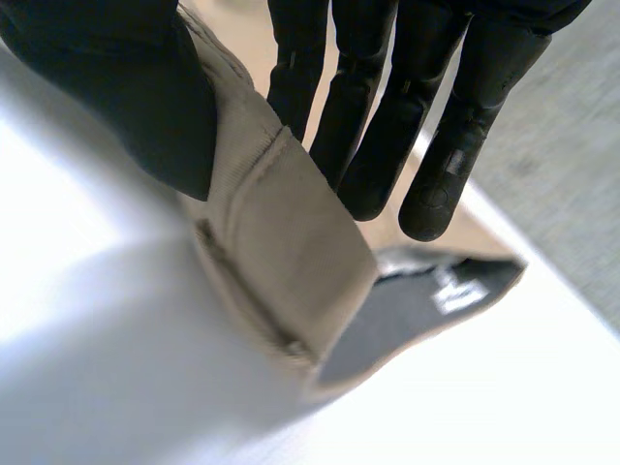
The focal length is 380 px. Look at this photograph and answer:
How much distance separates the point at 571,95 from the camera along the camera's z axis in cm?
52.3

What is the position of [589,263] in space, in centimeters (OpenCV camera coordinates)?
(40.8, 4.9, 54.5)

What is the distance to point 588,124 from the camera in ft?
1.696

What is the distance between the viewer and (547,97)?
0.539m

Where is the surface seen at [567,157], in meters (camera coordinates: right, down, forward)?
(0.371, -0.102, 0.538)

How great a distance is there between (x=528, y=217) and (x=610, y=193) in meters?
0.104

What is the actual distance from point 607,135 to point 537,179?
0.324 ft

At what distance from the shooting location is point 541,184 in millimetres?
563

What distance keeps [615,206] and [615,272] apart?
3.66 inches

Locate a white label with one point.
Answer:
[450, 292]

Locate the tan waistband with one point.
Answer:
(282,252)

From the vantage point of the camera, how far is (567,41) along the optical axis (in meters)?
0.514

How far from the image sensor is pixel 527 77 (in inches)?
21.57

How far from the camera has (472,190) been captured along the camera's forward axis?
23.74 inches

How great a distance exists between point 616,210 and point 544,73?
0.215m

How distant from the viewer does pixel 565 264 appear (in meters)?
0.562
